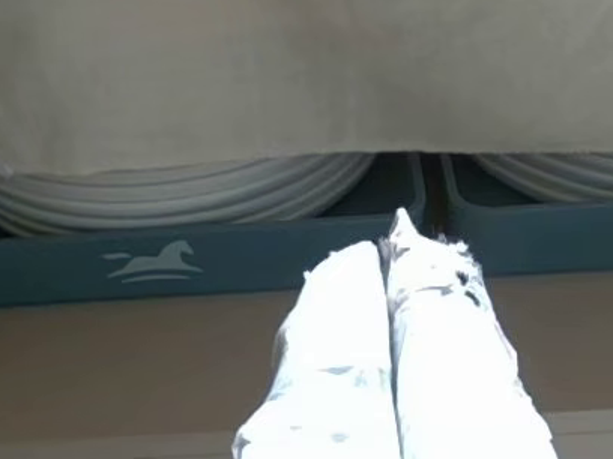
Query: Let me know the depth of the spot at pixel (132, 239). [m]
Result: Somewhere near 0.433 metres.
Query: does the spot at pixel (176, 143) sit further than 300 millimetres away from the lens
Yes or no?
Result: Yes
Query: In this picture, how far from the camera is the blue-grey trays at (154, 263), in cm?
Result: Depth: 44.1 centimetres.
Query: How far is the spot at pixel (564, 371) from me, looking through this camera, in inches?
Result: About 15.9 inches from the camera.
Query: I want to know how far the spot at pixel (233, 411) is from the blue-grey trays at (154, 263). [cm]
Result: Best guess: 8.3 centimetres.
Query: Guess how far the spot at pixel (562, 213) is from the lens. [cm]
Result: I'd estimate 42.8 centimetres.
